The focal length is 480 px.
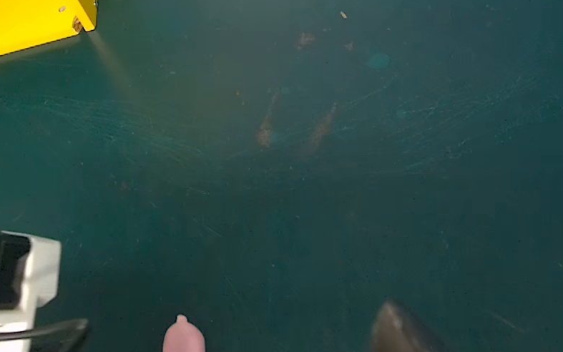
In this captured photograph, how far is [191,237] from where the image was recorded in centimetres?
41.6

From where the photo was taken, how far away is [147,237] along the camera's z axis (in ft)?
1.372

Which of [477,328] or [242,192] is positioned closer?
[477,328]

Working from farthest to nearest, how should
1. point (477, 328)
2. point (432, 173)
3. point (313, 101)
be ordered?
point (313, 101)
point (432, 173)
point (477, 328)

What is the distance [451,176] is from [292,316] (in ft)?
0.512

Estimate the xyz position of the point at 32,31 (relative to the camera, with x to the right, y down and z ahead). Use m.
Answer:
(-0.302, -0.161, 0.524)

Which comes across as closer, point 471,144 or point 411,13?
point 471,144

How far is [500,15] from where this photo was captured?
0.473m

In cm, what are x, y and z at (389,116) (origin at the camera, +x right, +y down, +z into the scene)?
(8.6, -5.0, 44.3)

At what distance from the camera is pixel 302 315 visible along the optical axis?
387 mm

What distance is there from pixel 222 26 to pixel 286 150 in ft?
0.511

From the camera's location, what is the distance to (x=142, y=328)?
39.0 centimetres

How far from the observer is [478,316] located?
1.252ft

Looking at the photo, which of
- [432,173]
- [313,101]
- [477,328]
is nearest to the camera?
[477,328]

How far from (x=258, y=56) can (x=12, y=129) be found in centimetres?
27.8

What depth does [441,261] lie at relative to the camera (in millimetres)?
396

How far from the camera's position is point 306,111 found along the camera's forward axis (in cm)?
45.3

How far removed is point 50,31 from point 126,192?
9.22 inches

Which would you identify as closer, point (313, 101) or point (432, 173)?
point (432, 173)

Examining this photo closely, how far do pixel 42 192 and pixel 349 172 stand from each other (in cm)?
28.4

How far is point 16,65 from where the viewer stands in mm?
517

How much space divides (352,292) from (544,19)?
10.88 inches

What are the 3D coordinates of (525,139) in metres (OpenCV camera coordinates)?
(0.176, -0.031, 0.425)
